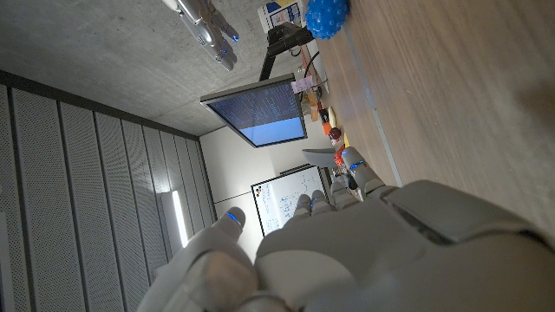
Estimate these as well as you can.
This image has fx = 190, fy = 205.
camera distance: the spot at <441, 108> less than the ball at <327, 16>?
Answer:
yes
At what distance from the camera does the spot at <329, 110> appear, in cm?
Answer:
94.8 centimeters
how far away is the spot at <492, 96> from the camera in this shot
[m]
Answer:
0.112 meters
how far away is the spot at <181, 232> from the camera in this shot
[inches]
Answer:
69.4 inches
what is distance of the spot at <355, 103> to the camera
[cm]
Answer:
37.9 centimeters
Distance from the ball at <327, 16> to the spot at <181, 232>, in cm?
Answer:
192.8 centimeters
